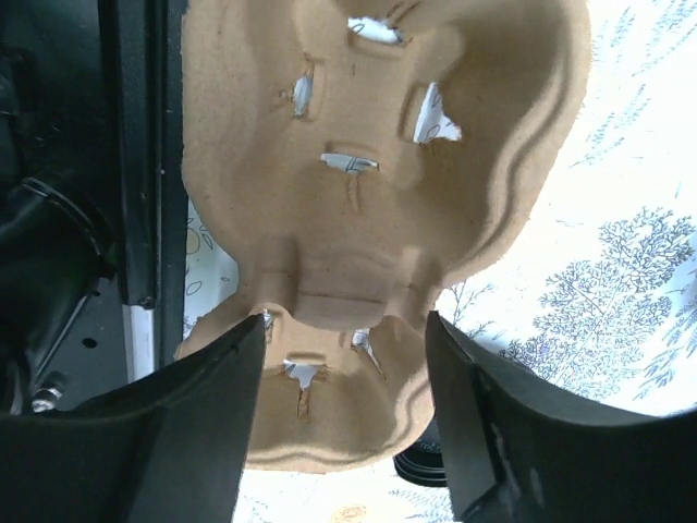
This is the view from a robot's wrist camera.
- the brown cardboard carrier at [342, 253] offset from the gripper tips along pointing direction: 7 mm
